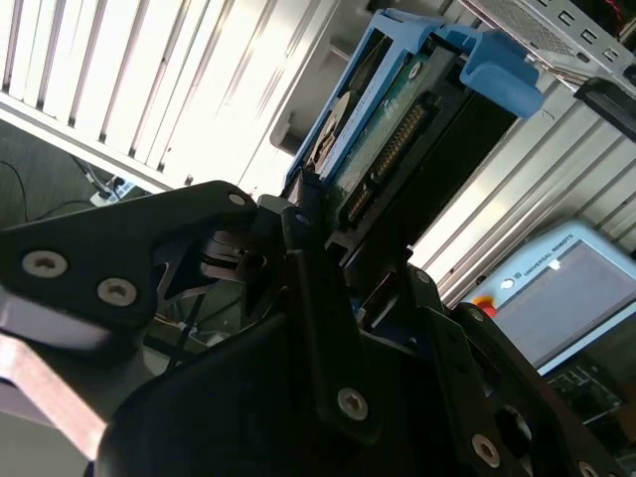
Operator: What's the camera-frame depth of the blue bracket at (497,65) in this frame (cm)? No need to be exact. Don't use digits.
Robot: Nine centimetres
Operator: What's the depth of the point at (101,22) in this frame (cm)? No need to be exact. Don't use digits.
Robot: Forty-four centimetres
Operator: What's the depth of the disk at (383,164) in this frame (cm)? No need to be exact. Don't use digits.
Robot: Twelve centimetres
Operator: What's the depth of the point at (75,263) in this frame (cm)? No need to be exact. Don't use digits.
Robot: Seven centimetres
